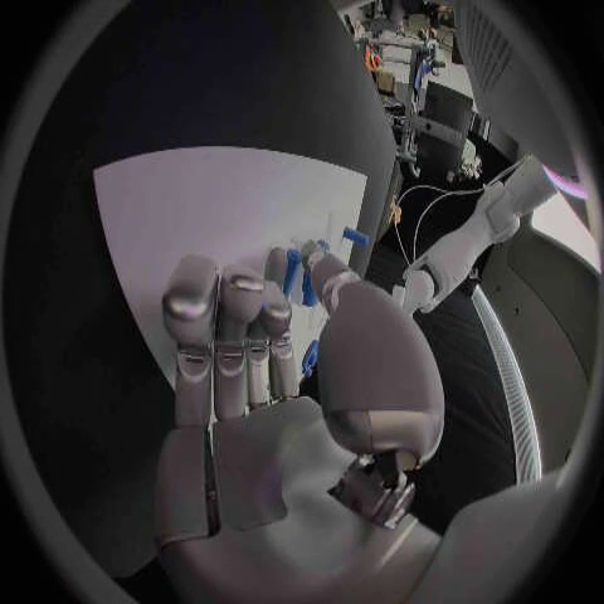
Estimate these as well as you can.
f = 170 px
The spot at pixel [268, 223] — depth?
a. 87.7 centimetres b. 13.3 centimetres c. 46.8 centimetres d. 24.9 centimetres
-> b. 13.3 centimetres
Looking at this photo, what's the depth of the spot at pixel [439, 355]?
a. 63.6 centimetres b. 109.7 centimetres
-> b. 109.7 centimetres
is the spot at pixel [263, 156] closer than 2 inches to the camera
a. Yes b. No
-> b. No
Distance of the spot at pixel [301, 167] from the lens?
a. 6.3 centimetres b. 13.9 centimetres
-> b. 13.9 centimetres
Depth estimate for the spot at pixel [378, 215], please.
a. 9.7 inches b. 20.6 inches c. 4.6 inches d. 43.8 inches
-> b. 20.6 inches
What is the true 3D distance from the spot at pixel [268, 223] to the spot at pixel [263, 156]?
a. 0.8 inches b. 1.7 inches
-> b. 1.7 inches
